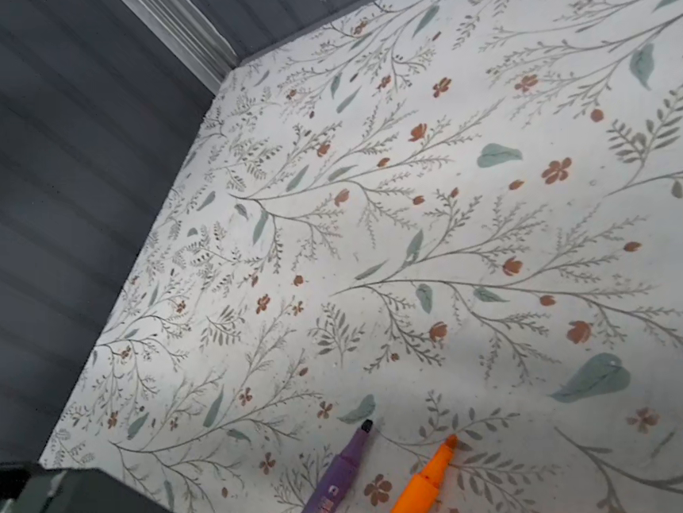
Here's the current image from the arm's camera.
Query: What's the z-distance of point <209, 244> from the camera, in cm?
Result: Measured from the camera, point <209, 244> is 55.6 centimetres away.
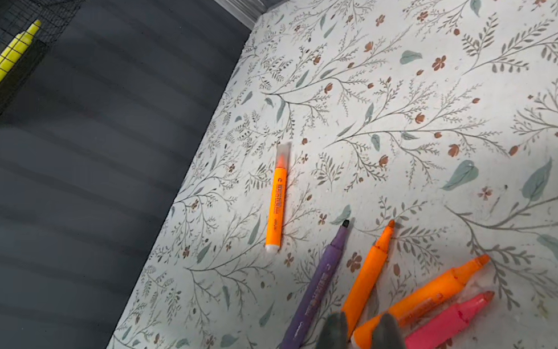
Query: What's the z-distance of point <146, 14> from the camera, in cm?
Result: Measured from the camera, point <146, 14> is 76.3 centimetres away.
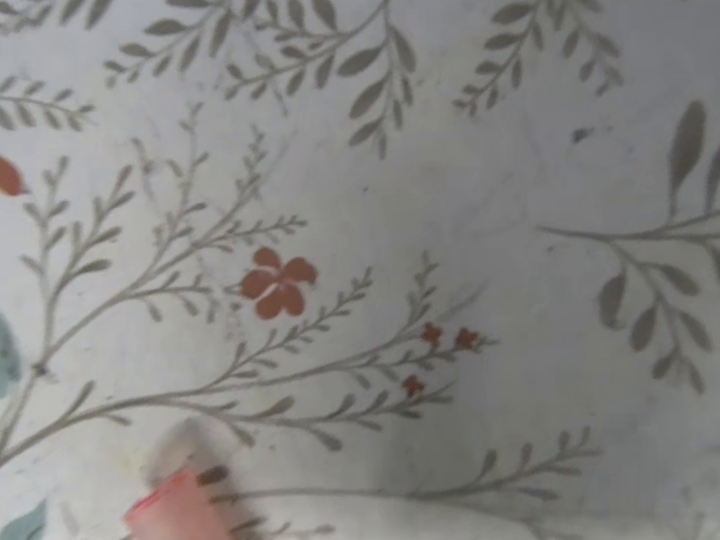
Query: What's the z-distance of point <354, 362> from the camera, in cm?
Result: Measured from the camera, point <354, 362> is 11.4 centimetres away.
